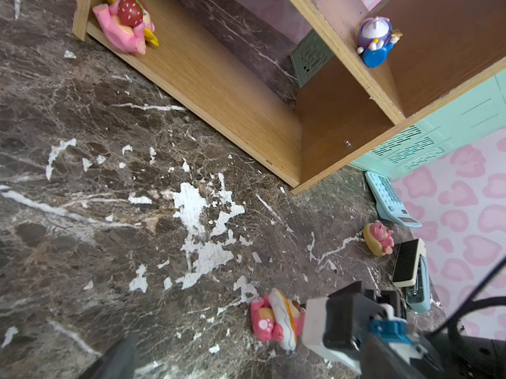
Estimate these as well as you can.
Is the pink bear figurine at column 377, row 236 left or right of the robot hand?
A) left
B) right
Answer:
B) right
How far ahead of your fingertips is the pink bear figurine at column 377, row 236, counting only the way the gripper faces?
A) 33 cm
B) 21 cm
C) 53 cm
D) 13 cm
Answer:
A) 33 cm
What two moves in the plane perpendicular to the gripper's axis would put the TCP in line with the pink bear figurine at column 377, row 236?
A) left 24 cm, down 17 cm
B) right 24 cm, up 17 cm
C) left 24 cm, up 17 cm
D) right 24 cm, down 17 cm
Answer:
D) right 24 cm, down 17 cm
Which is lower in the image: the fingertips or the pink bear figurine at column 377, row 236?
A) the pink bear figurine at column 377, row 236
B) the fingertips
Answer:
B) the fingertips
